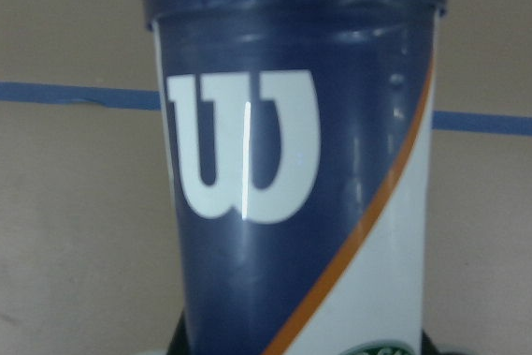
> vertical offset, wrist-cam image, gripper line to the can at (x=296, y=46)
8.8 centimeters up
